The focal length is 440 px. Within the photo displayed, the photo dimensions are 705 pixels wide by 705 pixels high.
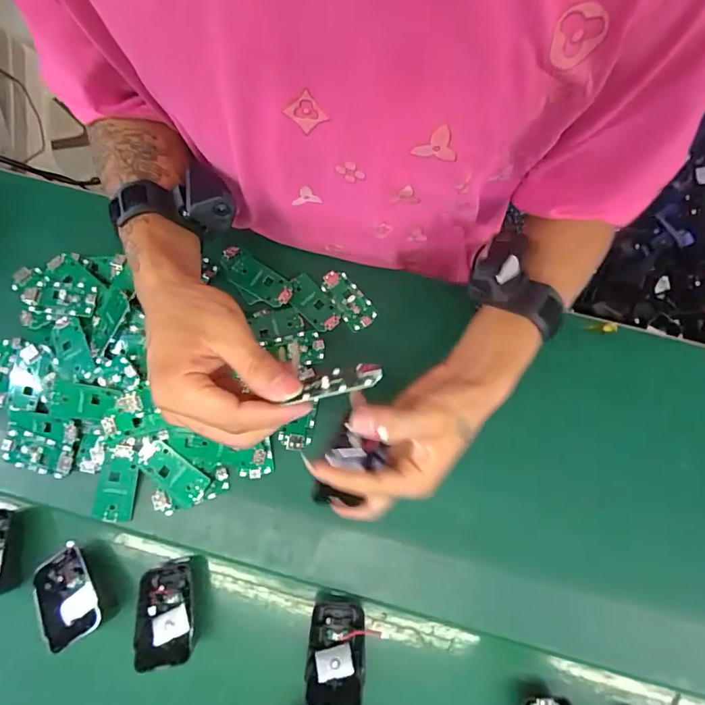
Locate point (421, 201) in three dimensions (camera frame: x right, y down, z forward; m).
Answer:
(0.050, -0.110, 0.324)

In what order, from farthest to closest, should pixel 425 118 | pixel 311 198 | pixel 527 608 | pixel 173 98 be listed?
1. pixel 527 608
2. pixel 311 198
3. pixel 173 98
4. pixel 425 118

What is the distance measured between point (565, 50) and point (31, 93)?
985mm

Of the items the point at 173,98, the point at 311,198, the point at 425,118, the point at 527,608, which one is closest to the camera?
the point at 425,118

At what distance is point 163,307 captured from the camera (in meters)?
0.267

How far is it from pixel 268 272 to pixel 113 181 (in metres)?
0.148

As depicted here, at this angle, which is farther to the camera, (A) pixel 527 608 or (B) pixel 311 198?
(A) pixel 527 608

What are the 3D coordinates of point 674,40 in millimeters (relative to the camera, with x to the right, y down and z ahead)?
(153, -148, 210)

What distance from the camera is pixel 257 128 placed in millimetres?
271

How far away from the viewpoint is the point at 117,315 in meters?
0.384

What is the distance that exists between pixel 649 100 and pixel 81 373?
0.455m

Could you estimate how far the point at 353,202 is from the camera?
0.329 metres

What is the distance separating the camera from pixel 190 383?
244 millimetres

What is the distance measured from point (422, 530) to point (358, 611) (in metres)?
0.085

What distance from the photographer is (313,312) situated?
1.400 ft

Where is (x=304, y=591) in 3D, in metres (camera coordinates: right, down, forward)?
(-0.041, 0.206, 0.383)

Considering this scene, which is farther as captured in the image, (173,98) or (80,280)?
(80,280)

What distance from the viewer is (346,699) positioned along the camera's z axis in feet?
1.085

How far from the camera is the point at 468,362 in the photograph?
1.115ft

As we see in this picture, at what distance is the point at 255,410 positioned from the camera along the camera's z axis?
24.8 centimetres

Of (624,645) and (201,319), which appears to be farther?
(624,645)

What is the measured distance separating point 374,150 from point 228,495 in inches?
11.70

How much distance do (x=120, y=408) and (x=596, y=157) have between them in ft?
1.358
